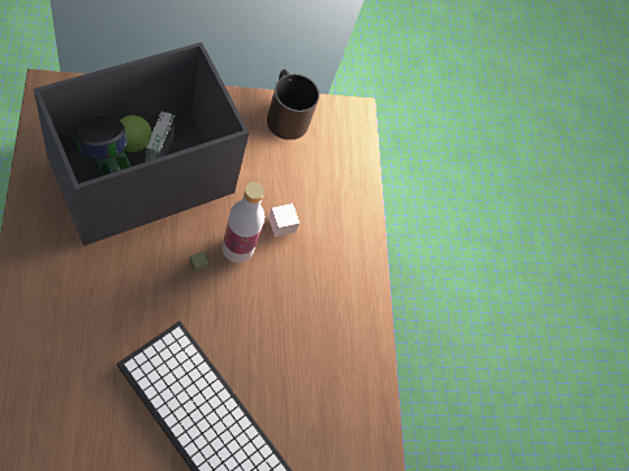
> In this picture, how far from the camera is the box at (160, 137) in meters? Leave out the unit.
1.41
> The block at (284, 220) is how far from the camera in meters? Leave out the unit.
1.43
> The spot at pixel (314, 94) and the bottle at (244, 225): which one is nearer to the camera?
bottle at (244, 225)
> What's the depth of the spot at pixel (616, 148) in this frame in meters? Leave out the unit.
2.72
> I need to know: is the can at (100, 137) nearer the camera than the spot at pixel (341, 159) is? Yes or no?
Yes
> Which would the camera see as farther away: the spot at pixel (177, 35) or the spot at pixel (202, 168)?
spot at pixel (177, 35)
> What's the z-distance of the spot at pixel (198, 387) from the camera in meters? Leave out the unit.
1.30
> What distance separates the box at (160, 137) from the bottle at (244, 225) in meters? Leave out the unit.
0.26
